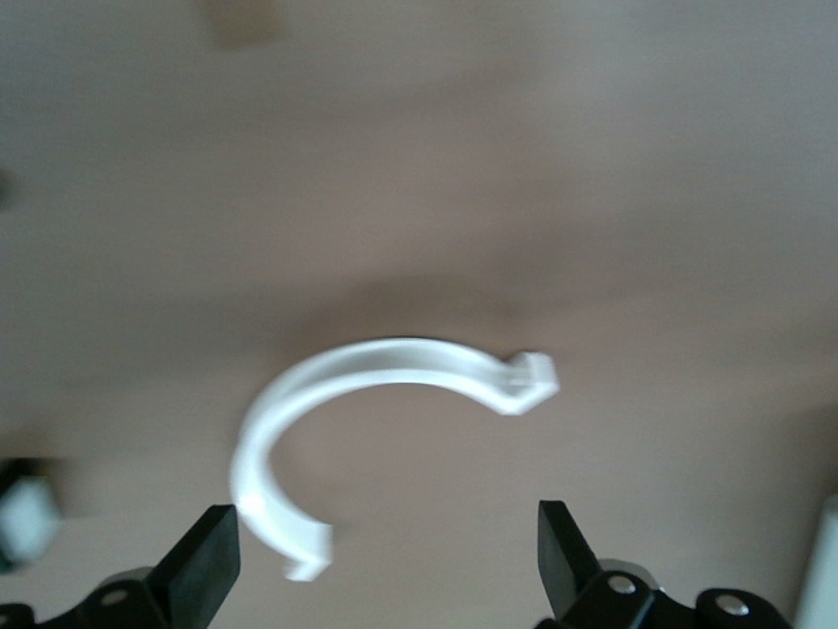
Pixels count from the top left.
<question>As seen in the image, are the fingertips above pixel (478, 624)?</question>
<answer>Yes.</answer>
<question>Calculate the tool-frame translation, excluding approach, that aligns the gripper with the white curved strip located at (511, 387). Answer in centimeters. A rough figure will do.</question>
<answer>It's 5cm right and 2cm up in the gripper's frame.</answer>
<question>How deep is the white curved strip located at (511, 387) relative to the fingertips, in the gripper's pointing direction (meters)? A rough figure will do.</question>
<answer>Still 0.09m.</answer>
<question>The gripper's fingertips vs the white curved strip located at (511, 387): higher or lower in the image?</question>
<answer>In the image, the gripper's fingertips appear lower than the white curved strip located at (511, 387).</answer>
